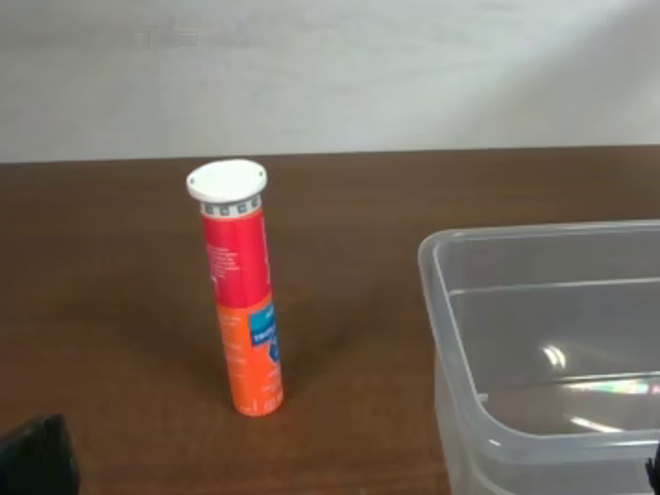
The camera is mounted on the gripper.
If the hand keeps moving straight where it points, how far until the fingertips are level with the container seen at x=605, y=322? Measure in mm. ~198 mm
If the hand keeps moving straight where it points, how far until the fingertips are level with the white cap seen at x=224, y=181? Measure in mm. ~174 mm
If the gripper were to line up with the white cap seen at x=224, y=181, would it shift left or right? Left
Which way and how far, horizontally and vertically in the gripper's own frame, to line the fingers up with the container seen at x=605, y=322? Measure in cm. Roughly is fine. Right 13 cm, then down 11 cm
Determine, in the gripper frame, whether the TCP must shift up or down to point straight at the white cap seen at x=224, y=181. Down
